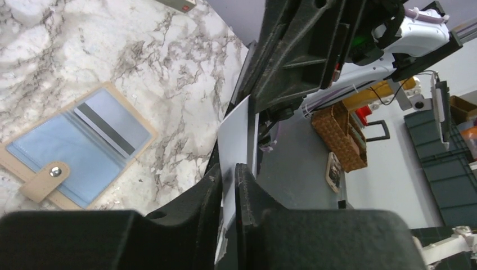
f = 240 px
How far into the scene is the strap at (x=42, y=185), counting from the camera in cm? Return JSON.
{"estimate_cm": 23.8}

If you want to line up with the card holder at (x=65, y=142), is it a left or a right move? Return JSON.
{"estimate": "left"}

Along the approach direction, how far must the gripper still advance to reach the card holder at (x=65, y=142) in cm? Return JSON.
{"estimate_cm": 9.6}

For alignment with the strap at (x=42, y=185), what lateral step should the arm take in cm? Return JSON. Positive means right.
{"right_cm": -18.8}

